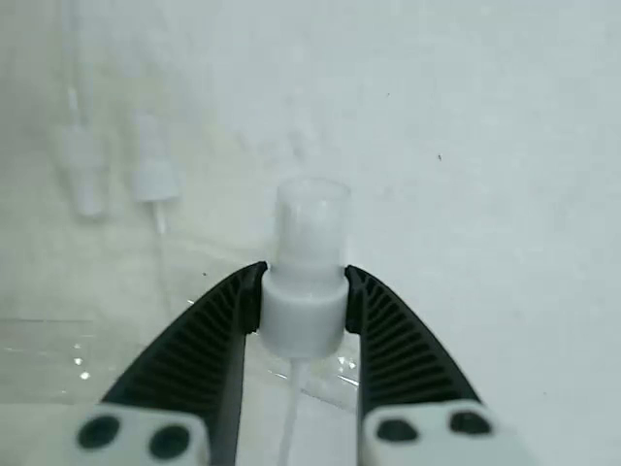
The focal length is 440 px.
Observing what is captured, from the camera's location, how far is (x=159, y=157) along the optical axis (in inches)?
8.00

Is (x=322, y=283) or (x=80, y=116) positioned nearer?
(x=322, y=283)

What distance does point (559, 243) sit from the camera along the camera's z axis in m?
0.233

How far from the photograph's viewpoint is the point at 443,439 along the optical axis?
7.2 cm

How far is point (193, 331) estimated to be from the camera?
105 millimetres

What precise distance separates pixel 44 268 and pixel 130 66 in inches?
4.47

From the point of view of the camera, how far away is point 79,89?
201 millimetres

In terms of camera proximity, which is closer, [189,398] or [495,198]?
[189,398]

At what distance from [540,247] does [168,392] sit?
0.690 feet

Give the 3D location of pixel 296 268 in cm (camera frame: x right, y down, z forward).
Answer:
(-0.6, 1.0, 12.5)

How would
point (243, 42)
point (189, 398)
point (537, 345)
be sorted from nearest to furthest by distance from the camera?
1. point (189, 398)
2. point (243, 42)
3. point (537, 345)

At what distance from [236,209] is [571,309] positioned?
0.630 ft

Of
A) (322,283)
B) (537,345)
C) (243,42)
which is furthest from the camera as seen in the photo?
(537,345)

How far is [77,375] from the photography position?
247 mm

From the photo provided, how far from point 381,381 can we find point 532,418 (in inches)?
8.80

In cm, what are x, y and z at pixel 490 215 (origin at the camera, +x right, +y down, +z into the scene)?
(8.9, -0.9, 22.7)

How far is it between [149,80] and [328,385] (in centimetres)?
18.5

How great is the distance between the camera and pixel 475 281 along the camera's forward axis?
0.781 ft

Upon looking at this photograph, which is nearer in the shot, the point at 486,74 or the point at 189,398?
the point at 189,398

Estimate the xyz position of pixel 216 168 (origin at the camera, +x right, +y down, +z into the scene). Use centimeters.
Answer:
(-5.0, -3.2, 21.4)

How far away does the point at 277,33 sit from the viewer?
0.645 ft

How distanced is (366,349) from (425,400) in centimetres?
2.0

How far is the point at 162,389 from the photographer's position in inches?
3.38
